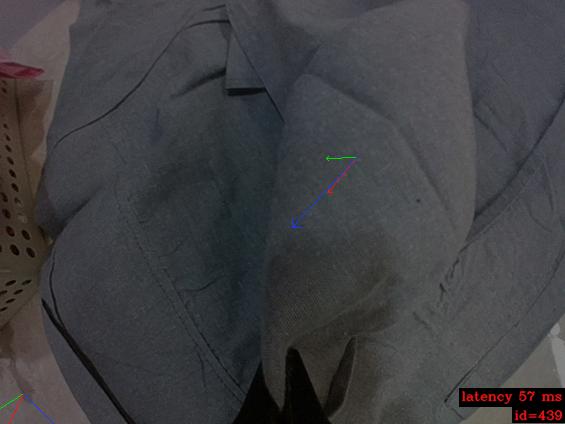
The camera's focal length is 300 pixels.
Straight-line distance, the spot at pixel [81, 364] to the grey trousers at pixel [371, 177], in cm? 19.3 cm
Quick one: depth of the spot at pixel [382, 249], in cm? The spot at pixel [382, 249] sits about 9.6 cm away.
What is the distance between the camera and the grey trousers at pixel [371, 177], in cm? The grey trousers at pixel [371, 177] sits about 10.1 cm away.
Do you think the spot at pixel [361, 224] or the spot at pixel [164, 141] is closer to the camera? The spot at pixel [361, 224] is closer.
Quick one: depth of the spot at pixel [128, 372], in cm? Maybe 13.9 cm.
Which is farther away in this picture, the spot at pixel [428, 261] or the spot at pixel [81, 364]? The spot at pixel [81, 364] is farther.
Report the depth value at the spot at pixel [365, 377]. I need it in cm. Maybe 12.6 cm.
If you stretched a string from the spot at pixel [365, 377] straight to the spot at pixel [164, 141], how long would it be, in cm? I'd say 17.1 cm.
